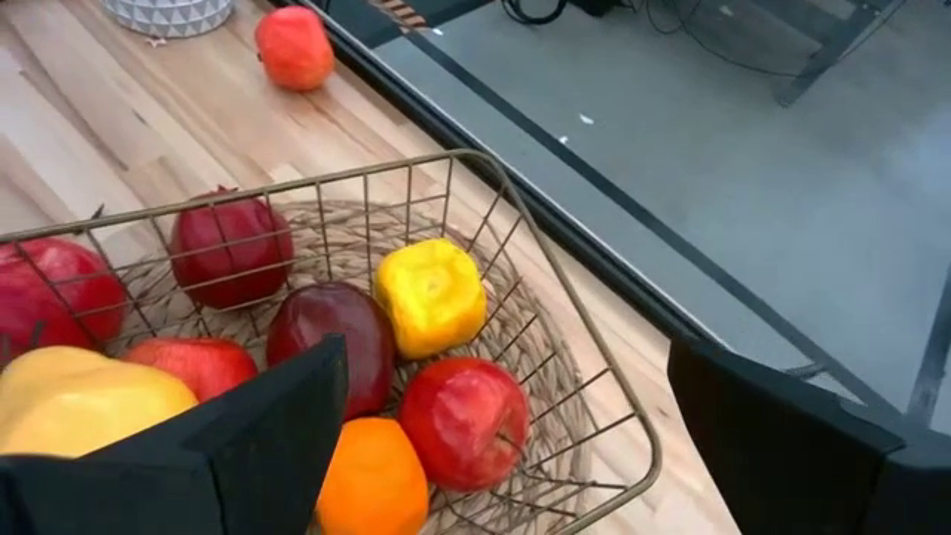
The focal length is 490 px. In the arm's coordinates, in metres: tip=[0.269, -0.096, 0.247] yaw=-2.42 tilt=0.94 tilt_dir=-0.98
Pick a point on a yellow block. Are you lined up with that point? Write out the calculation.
Yellow block: pixel (428, 294)
Where the gripper would land if lowered straight down: (432, 485)
Offset right in the picture ~ -0.009 m
Offset up in the picture ~ 0.111 m
Picture right, in the arm's axes = (cos(yaw), sin(yaw)) = (cos(-2.42), sin(-2.42)) = (-0.751, -0.661)
Picture up, in the arm's axes = (-sin(yaw), cos(yaw)) = (0.661, -0.751)
Move = offset right * picture right + offset up * picture up = -0.009 * (-0.751, -0.661) + 0.111 * (0.661, -0.751) = (0.080, -0.077) m
New position = tip + move = (0.269, -0.096) + (0.080, -0.077) = (0.349, -0.173) m
Distance to move = sqrt(0.080**2 + (-0.077)**2) = 0.111 m
Lined up (within 0.02 m)? 0.111 >= 0.02, so no
